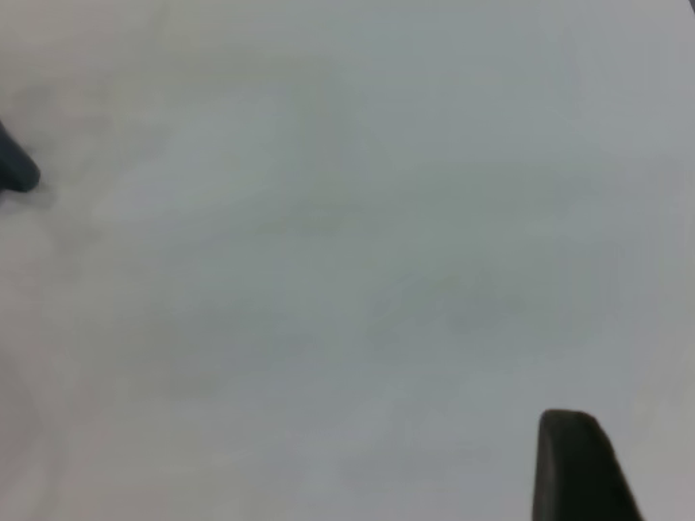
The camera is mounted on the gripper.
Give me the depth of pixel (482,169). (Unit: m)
The depth is 0.560 m.
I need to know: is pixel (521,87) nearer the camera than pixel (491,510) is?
No.
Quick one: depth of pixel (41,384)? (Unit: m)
0.508 m or so.
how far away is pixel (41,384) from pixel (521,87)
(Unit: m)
About 0.380 m apart.
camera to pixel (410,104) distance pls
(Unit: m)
0.591 m from the camera.
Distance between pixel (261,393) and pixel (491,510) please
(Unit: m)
They're about 0.149 m apart.
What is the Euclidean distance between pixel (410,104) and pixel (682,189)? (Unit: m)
Roughly 0.194 m.
